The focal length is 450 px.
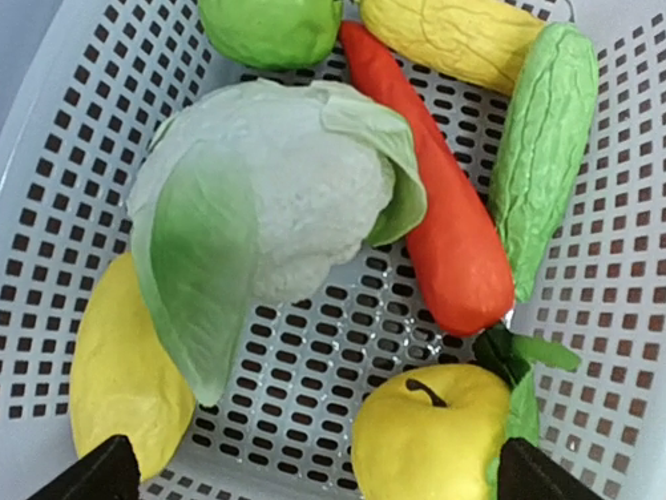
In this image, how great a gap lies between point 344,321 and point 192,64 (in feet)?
0.522

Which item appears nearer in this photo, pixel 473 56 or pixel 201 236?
pixel 201 236

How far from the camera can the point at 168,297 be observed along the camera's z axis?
0.133 metres

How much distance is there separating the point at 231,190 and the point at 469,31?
0.137 meters

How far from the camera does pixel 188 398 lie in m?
0.178

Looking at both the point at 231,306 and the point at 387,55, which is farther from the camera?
the point at 387,55

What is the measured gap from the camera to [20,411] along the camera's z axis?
0.518 feet

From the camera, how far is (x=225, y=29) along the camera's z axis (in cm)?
19.1

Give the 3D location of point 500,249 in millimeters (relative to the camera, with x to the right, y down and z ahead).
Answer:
(70, 0, 179)

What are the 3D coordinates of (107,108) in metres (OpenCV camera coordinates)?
(-0.101, -0.063, 0.175)

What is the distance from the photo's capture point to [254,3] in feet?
0.589

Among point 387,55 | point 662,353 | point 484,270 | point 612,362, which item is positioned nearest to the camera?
point 662,353

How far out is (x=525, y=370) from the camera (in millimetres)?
155

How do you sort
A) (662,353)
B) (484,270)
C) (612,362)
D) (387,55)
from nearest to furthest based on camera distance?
(662,353) → (612,362) → (484,270) → (387,55)

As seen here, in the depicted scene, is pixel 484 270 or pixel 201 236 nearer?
pixel 201 236

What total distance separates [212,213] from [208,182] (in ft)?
0.034

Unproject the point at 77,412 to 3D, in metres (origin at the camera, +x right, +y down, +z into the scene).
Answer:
(-0.109, 0.071, 0.162)

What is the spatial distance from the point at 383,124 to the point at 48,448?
205 millimetres

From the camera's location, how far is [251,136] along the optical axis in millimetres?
150

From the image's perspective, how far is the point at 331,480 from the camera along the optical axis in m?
0.210

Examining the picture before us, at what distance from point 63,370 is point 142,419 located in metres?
0.054

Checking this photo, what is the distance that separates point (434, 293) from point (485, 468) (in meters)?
0.076

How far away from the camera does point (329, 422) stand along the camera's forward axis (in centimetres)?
21.8
